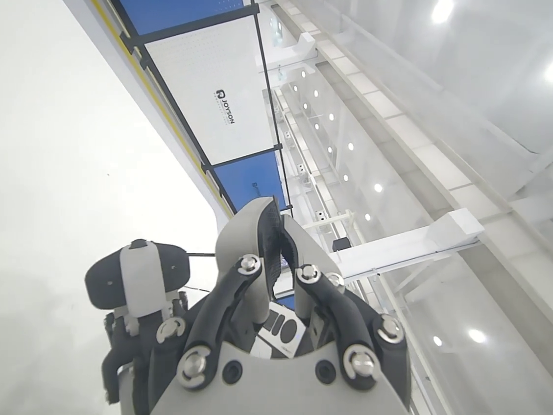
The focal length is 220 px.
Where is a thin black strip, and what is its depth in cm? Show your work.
Pixel: (249, 11)
Edge pixels: (135, 42), (258, 8)
Span in the image = sqrt((258 - 135)^2 + (42 - 8)^2) = 128 px
True span ≈ 97.6 cm
Distance from the camera = focal length * true span / span in the image = 220 * 97.6 / 128 = 167.8 cm
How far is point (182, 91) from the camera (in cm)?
202.7
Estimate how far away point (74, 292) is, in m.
0.215
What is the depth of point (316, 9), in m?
6.936
